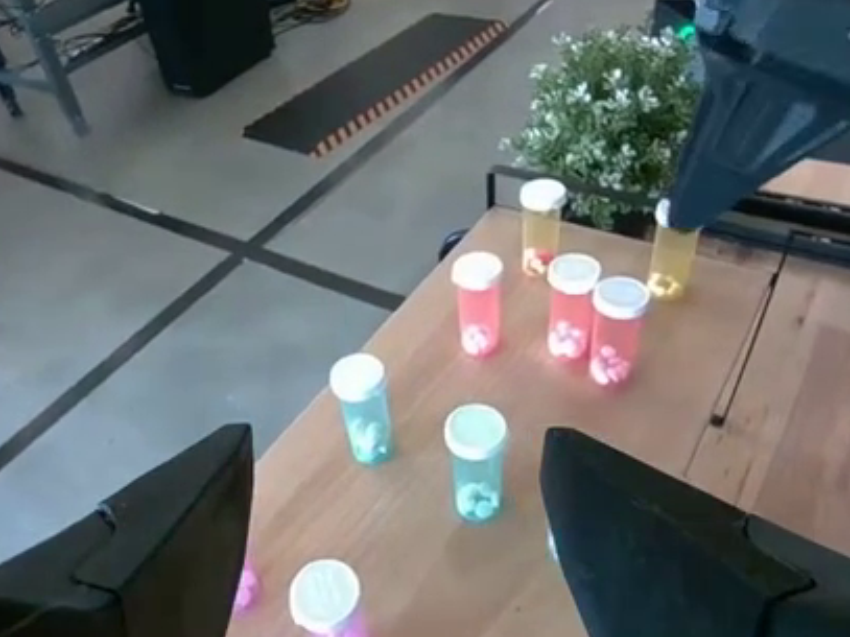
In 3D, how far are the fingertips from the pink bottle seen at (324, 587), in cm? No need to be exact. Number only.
16
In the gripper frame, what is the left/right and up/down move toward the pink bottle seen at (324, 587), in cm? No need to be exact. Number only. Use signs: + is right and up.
(-2, -12)
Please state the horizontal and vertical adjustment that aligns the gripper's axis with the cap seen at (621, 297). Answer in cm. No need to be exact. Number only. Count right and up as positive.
(13, -4)
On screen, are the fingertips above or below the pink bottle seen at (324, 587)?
above
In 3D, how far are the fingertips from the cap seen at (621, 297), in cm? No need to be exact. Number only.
28
